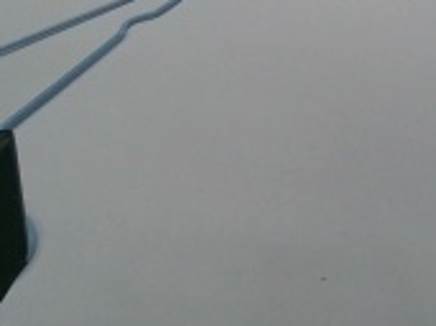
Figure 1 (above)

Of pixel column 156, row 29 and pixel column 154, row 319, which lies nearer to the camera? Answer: pixel column 154, row 319
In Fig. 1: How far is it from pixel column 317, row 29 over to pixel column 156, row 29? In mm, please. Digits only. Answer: 113
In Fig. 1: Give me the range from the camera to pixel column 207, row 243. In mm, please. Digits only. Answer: 244
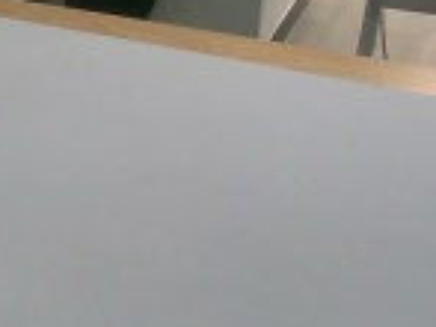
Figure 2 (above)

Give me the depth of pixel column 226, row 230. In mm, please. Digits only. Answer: 333
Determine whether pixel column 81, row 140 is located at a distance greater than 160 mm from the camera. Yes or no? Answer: yes
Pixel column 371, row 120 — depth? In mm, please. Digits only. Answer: 442
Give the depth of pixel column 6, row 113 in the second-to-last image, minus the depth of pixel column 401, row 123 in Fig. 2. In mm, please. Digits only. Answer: -102
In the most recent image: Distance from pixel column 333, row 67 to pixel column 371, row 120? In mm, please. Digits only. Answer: 117
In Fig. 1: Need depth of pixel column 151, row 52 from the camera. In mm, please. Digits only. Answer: 367
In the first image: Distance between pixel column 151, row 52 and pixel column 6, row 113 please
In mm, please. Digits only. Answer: 99
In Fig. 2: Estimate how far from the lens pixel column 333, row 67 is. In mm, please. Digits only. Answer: 547
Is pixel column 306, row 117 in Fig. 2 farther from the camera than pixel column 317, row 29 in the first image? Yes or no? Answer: yes
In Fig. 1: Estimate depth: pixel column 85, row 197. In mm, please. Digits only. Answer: 275
